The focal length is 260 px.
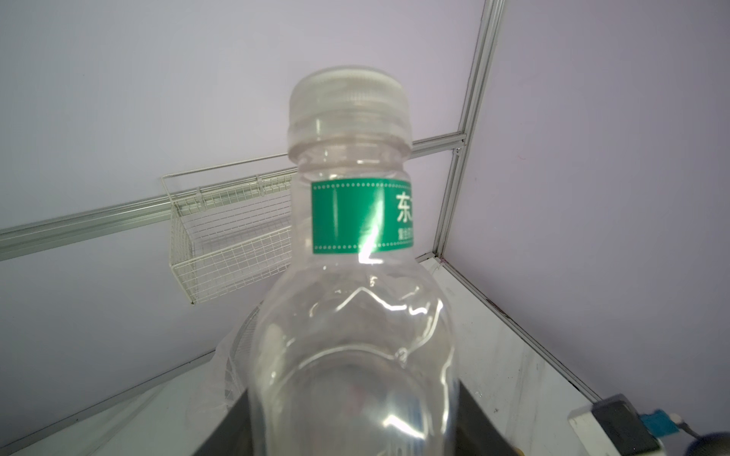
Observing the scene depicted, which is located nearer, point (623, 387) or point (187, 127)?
point (187, 127)

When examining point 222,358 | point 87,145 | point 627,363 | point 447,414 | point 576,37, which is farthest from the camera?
point 627,363

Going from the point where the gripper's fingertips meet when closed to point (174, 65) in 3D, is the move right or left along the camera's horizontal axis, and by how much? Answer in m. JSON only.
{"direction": "left", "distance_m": 0.259}

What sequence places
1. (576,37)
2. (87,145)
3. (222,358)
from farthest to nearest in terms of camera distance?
(576,37)
(87,145)
(222,358)

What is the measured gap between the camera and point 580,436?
0.21 m

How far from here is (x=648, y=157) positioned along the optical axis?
1.422 ft

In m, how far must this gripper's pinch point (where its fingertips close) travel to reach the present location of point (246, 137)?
0.45

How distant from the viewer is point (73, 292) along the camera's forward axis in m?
0.44

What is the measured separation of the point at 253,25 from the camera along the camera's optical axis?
0.38m

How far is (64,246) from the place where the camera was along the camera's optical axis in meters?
0.40

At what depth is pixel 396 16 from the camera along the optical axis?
1.582 ft

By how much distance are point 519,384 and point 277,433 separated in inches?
28.08

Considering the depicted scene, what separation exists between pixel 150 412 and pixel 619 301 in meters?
0.99

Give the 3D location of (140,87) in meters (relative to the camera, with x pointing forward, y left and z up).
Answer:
(0.355, 0.303, 0.177)

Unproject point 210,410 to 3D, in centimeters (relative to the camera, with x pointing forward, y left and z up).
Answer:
(27.8, 16.1, -19.0)

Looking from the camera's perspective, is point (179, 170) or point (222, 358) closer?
point (222, 358)

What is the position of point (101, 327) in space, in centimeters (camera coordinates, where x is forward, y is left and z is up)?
(49.0, 49.2, -18.6)

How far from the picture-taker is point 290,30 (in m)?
0.41

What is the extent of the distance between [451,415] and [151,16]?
19.39 inches

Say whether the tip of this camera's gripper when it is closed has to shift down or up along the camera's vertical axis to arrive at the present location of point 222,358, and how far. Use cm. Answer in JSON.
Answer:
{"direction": "down", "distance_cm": 11.3}

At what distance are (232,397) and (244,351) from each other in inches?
2.62

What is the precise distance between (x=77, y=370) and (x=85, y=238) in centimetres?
30.5

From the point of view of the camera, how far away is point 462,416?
0.221 feet

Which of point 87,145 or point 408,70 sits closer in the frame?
point 87,145

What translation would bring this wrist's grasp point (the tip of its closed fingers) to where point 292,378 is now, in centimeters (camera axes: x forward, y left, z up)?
(-3.2, 1.5, 1.6)

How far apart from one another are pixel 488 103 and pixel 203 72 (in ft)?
2.05

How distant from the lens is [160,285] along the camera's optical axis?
19.93 inches
